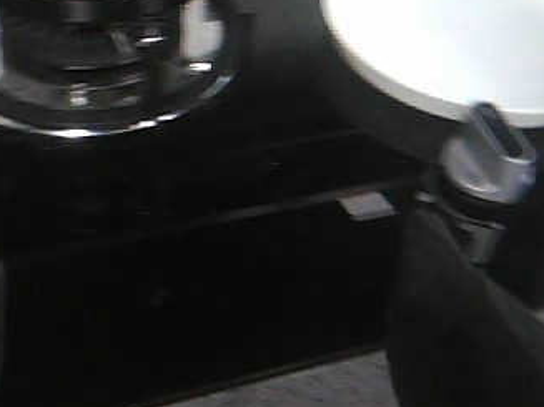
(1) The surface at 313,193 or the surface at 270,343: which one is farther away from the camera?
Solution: the surface at 313,193
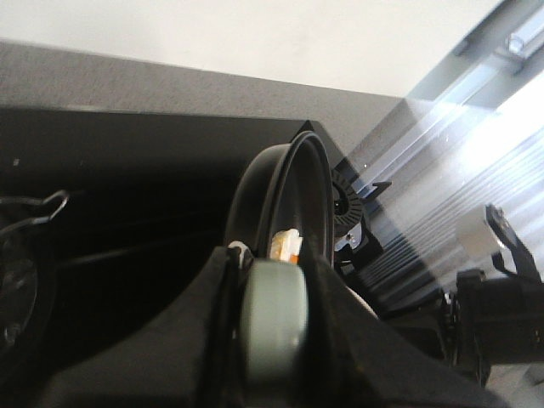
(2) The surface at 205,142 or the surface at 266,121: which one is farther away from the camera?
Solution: the surface at 266,121
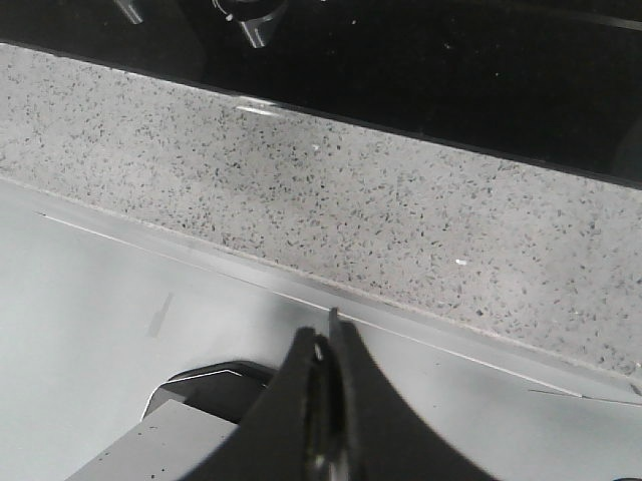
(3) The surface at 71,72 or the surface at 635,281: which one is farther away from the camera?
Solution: the surface at 71,72
